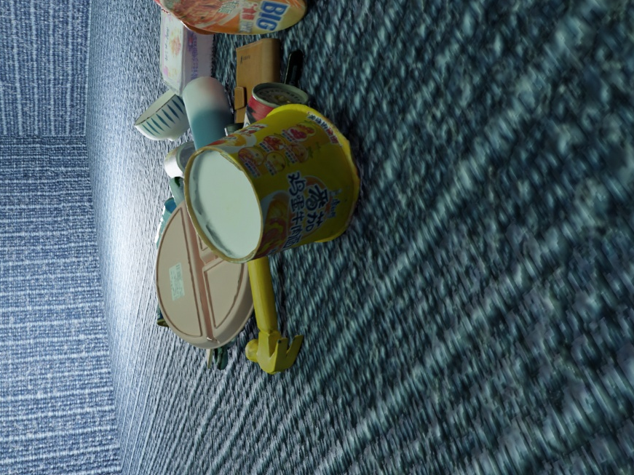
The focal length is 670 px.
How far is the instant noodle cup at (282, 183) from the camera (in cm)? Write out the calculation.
Endpoints: (188, 209), (353, 158)
Real size ≈ 15.9 cm
Apparent size = √((353 - 188)² + (209 - 158)²) = 173 px
Distance = focal length · real size / apparent size = 670 · 15.9 / 173 = 61.6 cm
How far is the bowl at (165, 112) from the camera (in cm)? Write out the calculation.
Endpoints: (143, 134), (181, 98)
Real size ≈ 9.3 cm
Apparent size = √((181 - 143)² + (134 - 98)²) = 52 px
Distance = focal length · real size / apparent size = 670 · 9.3 / 52 = 119.8 cm
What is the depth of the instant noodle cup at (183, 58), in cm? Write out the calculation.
Endpoints: (180, 21), (177, 94)
Real size ≈ 12.1 cm
Apparent size = √((180 - 177)² + (94 - 21)²) = 73 px
Distance = focal length · real size / apparent size = 670 · 12.1 / 73 = 111.1 cm
